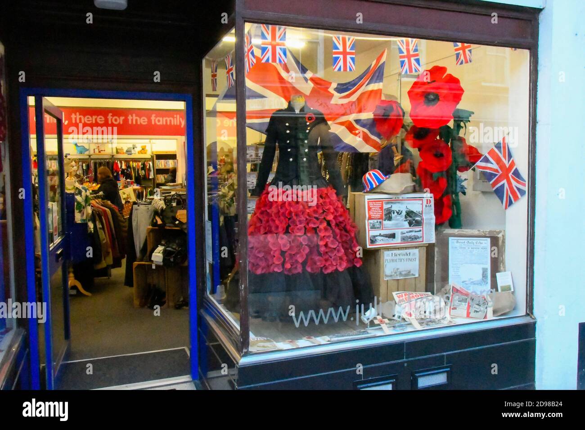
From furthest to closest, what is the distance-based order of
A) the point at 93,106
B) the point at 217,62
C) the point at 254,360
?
the point at 93,106 → the point at 217,62 → the point at 254,360

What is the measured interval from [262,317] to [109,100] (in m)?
5.52

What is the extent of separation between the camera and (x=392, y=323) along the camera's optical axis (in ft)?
10.1

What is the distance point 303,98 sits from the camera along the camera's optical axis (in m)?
3.33

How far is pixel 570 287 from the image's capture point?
318cm

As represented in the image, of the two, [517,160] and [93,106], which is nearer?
[517,160]

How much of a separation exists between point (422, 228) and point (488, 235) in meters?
0.47

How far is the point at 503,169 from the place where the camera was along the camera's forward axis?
3334 mm

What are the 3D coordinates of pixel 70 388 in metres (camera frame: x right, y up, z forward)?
(-1.51, -1.18, 3.29)

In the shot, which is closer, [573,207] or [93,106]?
[573,207]

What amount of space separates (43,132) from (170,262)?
2.15 m

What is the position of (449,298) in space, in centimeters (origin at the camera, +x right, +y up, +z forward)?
(108, -58, 332)

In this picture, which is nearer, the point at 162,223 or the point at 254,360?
the point at 254,360

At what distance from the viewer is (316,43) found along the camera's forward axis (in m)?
2.94

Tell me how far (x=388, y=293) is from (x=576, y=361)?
4.38 ft

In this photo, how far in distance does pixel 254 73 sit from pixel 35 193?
2.36 meters

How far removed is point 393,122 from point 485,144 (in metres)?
0.67

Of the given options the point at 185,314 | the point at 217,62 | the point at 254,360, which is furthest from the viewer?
the point at 185,314

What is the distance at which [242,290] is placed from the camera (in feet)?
8.19

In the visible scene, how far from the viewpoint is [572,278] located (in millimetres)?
3170

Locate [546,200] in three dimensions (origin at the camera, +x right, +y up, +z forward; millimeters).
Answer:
(1625, 91, 3082)

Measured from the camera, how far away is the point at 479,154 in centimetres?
351

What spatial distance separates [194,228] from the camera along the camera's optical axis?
3410 mm
